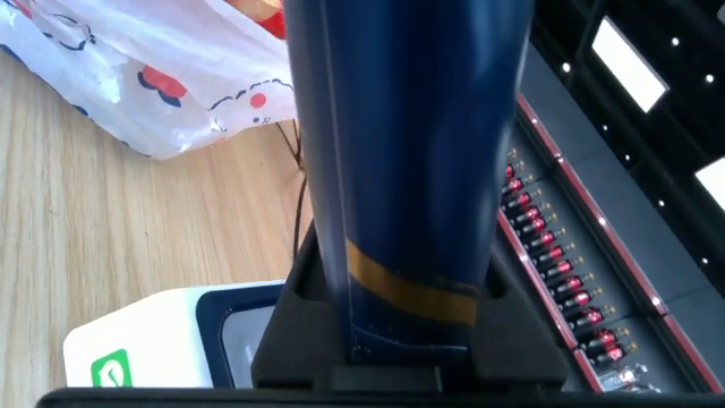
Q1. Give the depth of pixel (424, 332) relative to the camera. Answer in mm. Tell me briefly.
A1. The estimated depth of pixel (424, 332) from the camera is 63 millimetres.

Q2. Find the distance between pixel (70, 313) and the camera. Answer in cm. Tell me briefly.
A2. Pixel (70, 313) has a depth from the camera of 16.5 centimetres.

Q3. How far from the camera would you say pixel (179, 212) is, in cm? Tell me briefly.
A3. The distance between the lens and pixel (179, 212) is 26.3 centimetres.

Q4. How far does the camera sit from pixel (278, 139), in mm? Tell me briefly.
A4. Pixel (278, 139) is at a depth of 518 millimetres.

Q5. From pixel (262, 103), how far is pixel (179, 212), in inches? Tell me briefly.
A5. Going straight from pixel (262, 103) to pixel (179, 212) covers 3.8 inches.

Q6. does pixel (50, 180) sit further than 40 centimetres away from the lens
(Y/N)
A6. N

